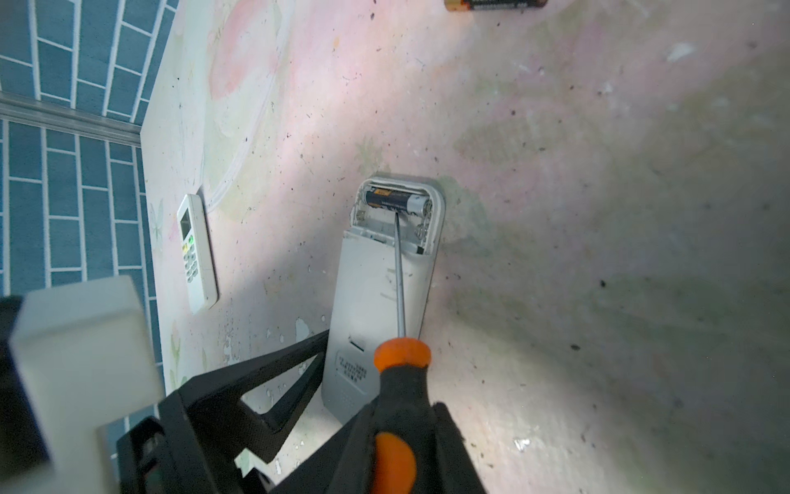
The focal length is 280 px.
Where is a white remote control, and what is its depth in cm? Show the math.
Pixel: (198, 266)
Edge pixels: (188, 194), (204, 307)
Size in pixels = sqrt((204 - 188)**2 + (307 - 194)**2) = 114 px
True size ~ 13.0 cm
Depth = focal length * true size / size in pixels = 280 * 13.0 / 114 = 31.9 cm
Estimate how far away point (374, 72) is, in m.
0.161
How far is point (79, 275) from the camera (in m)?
0.507
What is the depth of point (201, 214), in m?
0.338
